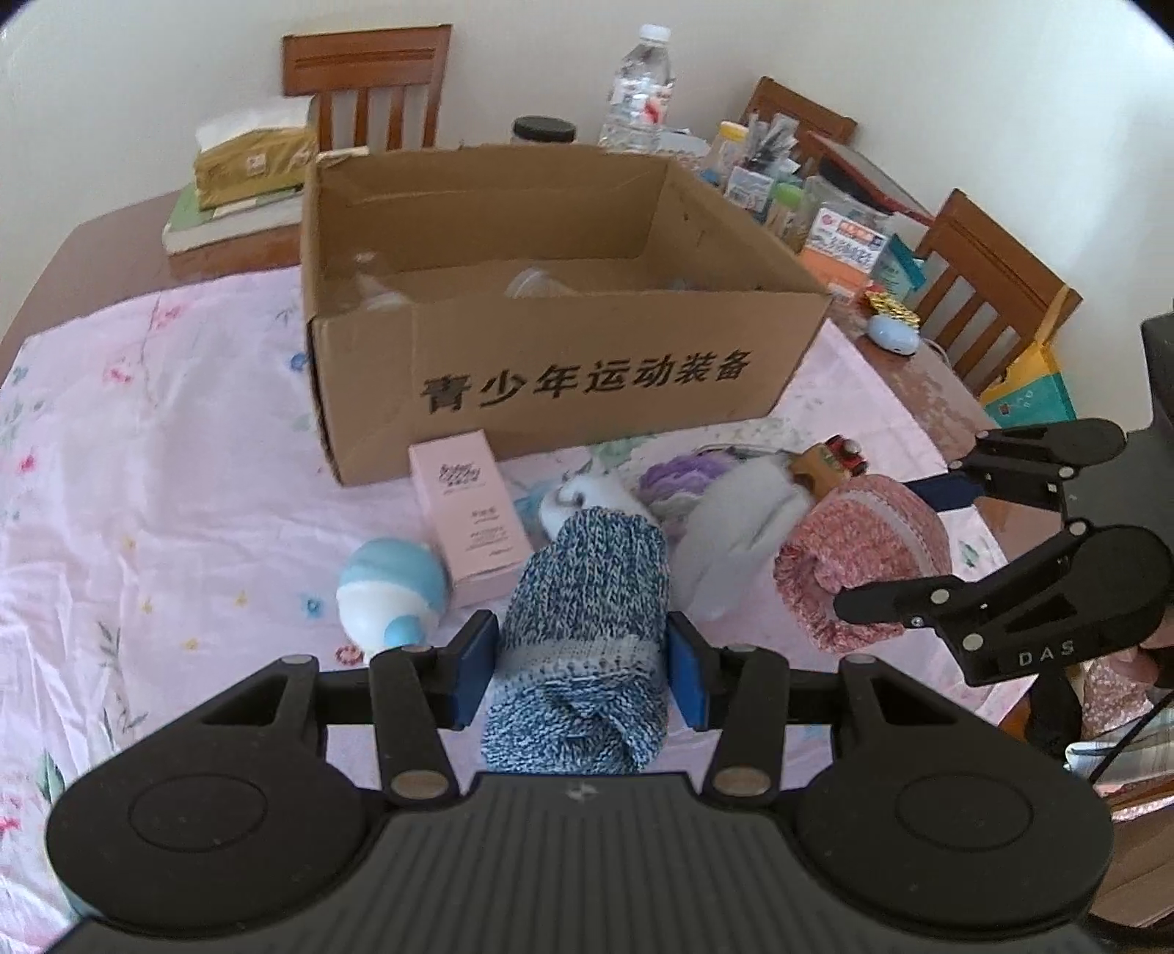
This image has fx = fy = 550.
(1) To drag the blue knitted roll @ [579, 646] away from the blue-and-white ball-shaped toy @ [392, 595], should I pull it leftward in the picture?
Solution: No
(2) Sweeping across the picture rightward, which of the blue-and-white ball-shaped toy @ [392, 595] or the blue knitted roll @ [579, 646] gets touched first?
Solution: The blue-and-white ball-shaped toy
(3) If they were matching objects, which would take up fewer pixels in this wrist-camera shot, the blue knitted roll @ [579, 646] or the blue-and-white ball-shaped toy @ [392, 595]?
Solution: The blue-and-white ball-shaped toy
